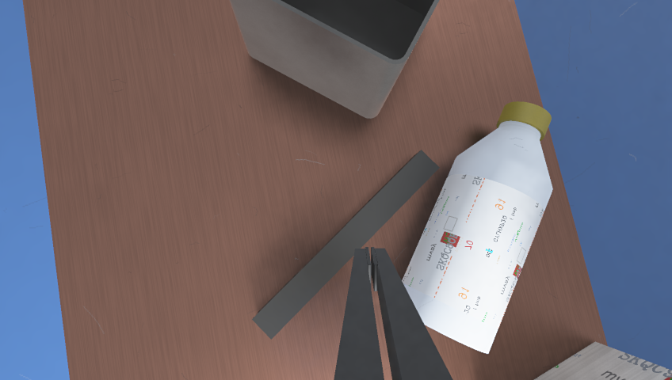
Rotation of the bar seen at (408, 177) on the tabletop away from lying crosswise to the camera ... 45°
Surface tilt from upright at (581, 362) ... 0°
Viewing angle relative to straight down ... 8°
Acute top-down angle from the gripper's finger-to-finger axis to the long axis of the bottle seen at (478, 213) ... 64°
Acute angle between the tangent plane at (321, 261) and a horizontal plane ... 0°
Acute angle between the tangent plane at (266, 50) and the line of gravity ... 0°
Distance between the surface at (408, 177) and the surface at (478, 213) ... 2.2 in
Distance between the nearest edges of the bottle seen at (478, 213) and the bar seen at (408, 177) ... 0.3 in
